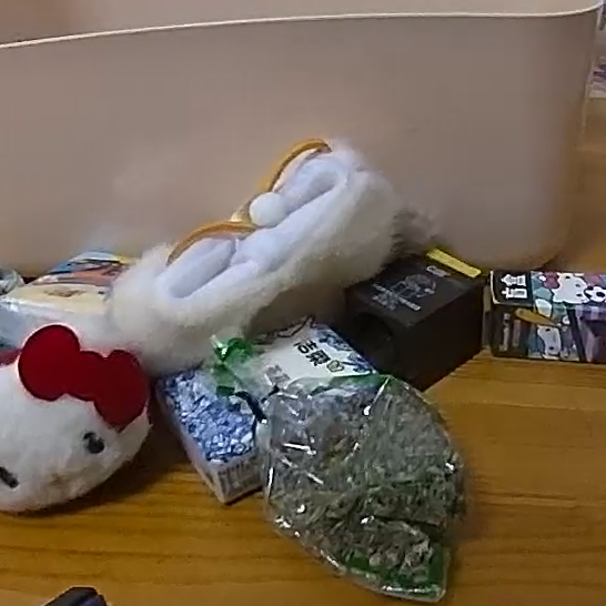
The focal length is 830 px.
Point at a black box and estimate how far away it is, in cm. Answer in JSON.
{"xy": [414, 315], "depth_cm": 27.2}
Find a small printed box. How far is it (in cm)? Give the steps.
Position in the image: (558, 315)
Opposite edges: (556, 361), (560, 271)
Size in the image = √((560 − 556)² + (361 − 271)²) = 90 px
Physical size ≈ 3.3 cm
Distance = focal length × physical size / size in the image = 830 × 3.3 / 90 = 30.4 cm
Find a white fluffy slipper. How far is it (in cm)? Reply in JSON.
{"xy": [270, 271], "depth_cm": 25.4}
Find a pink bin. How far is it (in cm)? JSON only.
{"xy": [270, 104], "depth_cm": 27.8}
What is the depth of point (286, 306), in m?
0.27
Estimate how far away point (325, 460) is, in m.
0.23
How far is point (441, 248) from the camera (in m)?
0.32
